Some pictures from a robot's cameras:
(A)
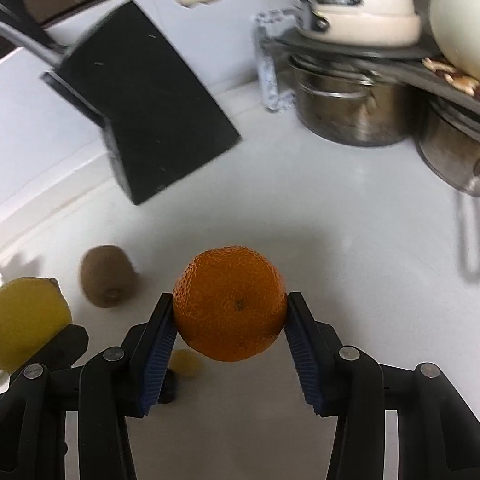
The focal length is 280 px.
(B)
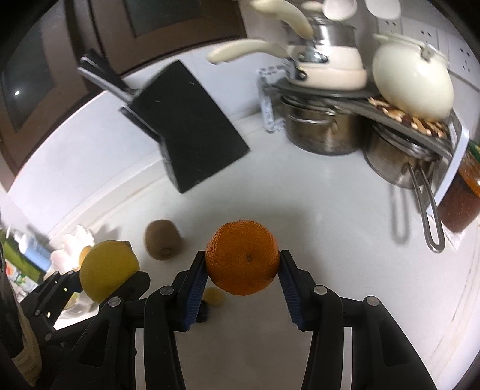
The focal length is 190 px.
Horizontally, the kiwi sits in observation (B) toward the left.
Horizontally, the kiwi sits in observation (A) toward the left.
